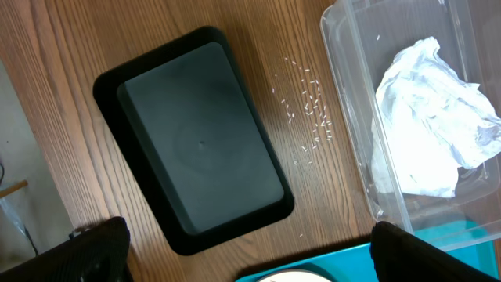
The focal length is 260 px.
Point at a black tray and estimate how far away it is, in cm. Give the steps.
Position in the image: (173, 99)
Endpoints: (152, 51), (234, 236)
Size in pixels = √((234 - 152)² + (236 - 51)²) = 202 px
Physical size ≈ 28.5 cm
Depth = focal length × physical size / size in pixels = 260 × 28.5 / 202 = 36.7 cm
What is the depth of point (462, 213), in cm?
37.8
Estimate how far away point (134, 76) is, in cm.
35.9
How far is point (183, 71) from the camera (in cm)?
35.7
